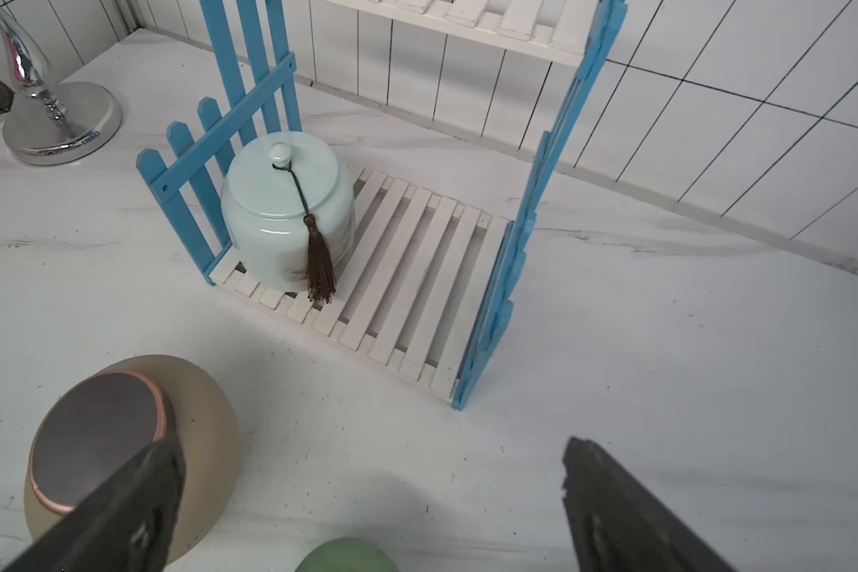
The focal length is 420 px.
Depth-wise, along the approach, the tassel located at 320,267 lies in front of the fingers by 10.1 inches.
Measured against the claw, the tassel located at 320,267 lies left.
